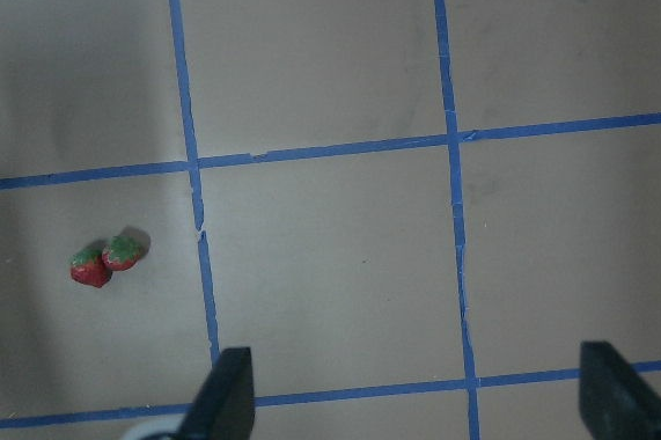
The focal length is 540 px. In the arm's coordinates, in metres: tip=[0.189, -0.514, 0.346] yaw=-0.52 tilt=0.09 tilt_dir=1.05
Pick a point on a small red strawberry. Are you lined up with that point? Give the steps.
Small red strawberry: pixel (88, 271)
Going straight down, the gripper lands at: (389, 218)
Offset right in the image ≈ -0.274 m
Offset up in the image ≈ -0.039 m
Image right, in the arm's axes = (cos(yaw), sin(yaw)) = (cos(-0.52), sin(-0.52)) = (0.868, -0.497)
Image up, in the arm's axes = (-sin(yaw), cos(yaw)) = (0.497, 0.868)
Move = offset right × image right + offset up × image up = -0.274 × (0.868, -0.497) + (-0.039) × (0.497, 0.868) = (-0.257, 0.102) m
Target = tip + move = (0.189, -0.514) + (-0.257, 0.102) = (-0.068, -0.412) m
Distance to move = √((-0.257)² + 0.102²) = 0.277 m
Lined up (within 0.02 m)? 0.277 ≥ 0.02, so no
